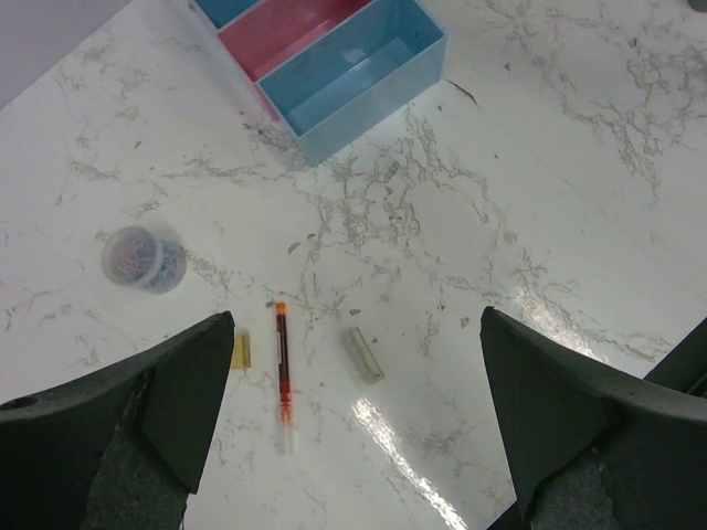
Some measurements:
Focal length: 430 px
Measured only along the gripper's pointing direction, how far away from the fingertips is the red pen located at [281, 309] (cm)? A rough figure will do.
16 cm.
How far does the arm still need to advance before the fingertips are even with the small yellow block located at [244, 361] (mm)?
111 mm.
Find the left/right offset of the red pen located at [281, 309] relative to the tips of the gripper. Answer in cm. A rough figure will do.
Left by 8 cm.
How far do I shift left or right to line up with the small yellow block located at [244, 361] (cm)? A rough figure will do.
Left by 11 cm.
